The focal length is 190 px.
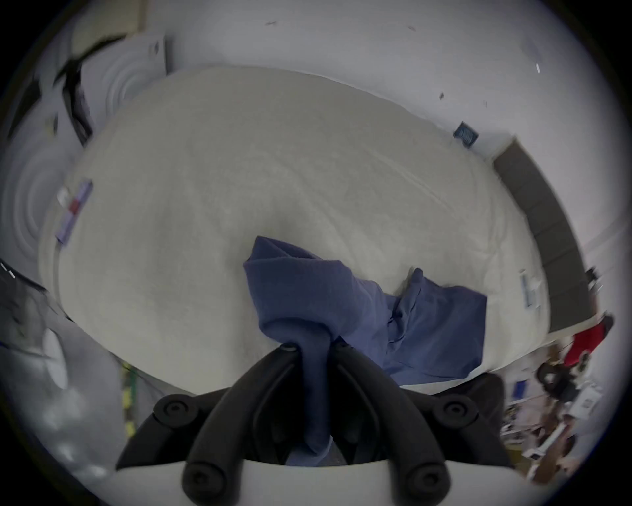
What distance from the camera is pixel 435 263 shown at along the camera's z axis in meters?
0.295

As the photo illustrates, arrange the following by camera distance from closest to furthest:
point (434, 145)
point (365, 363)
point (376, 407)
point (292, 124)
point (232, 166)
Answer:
point (376, 407) → point (365, 363) → point (232, 166) → point (292, 124) → point (434, 145)

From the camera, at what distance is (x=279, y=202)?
286 millimetres

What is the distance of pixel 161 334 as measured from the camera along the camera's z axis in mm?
189

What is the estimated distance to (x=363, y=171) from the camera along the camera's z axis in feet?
1.129

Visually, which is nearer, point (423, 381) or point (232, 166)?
point (423, 381)

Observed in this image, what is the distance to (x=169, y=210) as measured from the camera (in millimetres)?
251

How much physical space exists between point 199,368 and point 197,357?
0.050ft

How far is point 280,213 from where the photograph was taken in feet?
0.914

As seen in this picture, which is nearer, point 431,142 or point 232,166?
point 232,166

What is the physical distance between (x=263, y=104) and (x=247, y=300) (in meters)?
0.520

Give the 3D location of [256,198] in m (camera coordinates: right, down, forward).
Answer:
(-0.096, -0.089, 0.283)

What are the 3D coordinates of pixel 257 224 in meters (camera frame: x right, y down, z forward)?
(-0.087, -0.044, 0.267)

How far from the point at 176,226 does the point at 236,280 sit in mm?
141

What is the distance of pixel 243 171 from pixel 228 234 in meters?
0.129

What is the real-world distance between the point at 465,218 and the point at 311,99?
560 millimetres

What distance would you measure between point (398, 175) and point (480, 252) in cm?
27.2

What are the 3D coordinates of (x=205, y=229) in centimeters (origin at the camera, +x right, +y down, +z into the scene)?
(-16.8, -3.7, 25.1)

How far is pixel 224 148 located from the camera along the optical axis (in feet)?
1.039

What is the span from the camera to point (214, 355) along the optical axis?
199mm

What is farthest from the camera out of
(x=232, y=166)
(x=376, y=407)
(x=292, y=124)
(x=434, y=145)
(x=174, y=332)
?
(x=434, y=145)

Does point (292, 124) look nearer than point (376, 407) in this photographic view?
No

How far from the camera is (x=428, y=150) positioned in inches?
17.64
